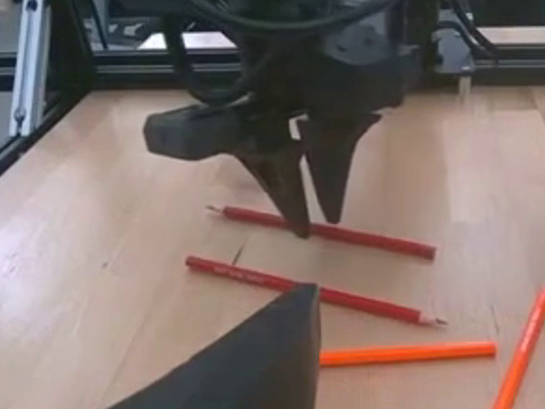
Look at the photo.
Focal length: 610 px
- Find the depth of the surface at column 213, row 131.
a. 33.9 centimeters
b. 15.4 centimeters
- a
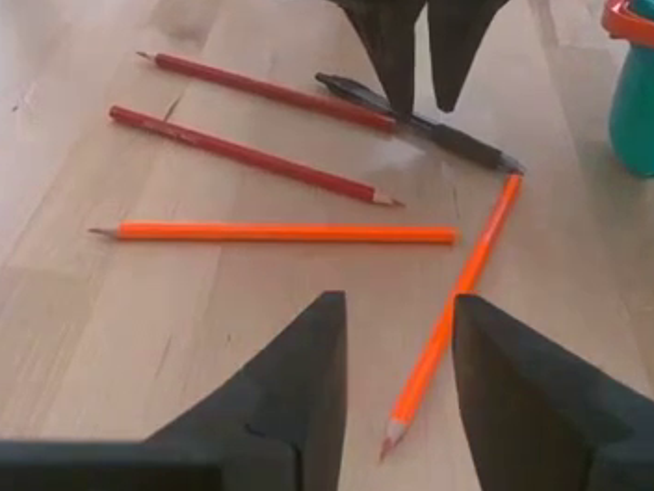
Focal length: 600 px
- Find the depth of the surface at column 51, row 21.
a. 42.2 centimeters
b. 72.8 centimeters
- a
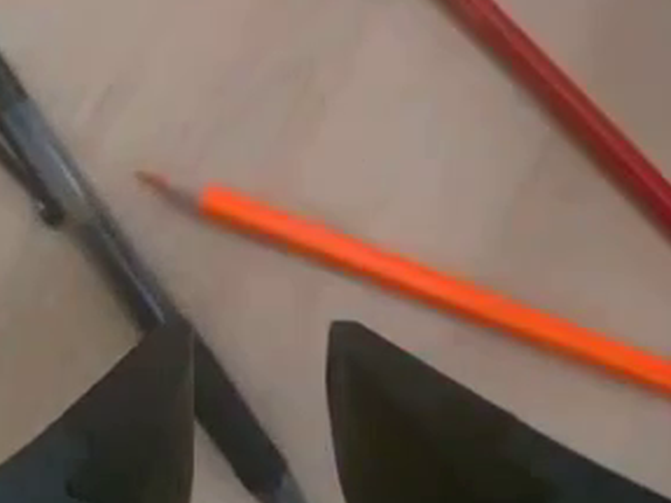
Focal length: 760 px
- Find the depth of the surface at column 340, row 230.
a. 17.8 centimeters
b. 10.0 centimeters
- a
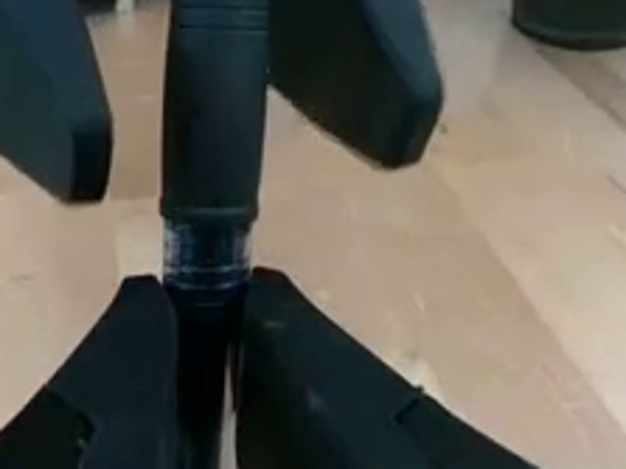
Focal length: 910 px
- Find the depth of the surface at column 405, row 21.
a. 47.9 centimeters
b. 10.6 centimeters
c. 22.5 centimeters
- b
